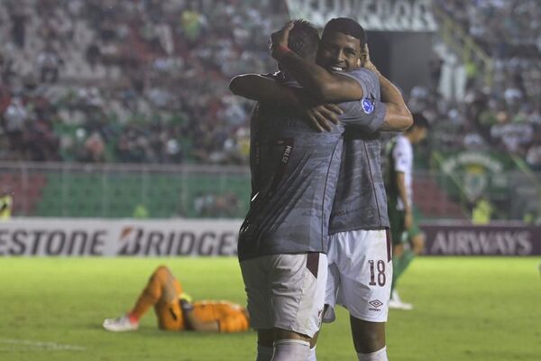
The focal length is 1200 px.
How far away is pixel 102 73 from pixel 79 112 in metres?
3.48

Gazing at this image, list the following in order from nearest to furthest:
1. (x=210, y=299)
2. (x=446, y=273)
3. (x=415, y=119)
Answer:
(x=415, y=119) → (x=210, y=299) → (x=446, y=273)

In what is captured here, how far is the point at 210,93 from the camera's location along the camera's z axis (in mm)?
35031

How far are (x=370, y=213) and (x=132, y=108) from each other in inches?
1073

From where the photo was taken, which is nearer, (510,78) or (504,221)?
(504,221)

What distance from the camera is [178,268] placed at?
2238cm

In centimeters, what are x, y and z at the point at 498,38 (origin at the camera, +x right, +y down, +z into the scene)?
(818, -510, 4303)

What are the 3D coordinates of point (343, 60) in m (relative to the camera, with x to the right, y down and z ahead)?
(0.36, -0.58, 5.79)

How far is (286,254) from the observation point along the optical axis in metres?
5.49

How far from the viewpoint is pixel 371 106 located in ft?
18.9

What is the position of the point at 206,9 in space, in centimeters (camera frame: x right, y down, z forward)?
(-213, -564, 3953)

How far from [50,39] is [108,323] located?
2479cm

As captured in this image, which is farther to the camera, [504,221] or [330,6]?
[330,6]

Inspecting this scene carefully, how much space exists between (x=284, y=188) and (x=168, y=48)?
106ft

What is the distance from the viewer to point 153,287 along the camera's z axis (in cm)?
1108

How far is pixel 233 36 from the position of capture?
128ft

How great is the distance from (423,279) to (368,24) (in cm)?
1551

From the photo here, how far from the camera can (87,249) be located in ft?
82.0

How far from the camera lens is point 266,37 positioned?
38.8 metres

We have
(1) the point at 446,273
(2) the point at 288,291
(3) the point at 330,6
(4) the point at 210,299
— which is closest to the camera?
(2) the point at 288,291

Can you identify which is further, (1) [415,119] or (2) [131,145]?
(2) [131,145]

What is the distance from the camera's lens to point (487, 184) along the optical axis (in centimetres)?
2923

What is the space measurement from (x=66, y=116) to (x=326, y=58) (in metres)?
26.6
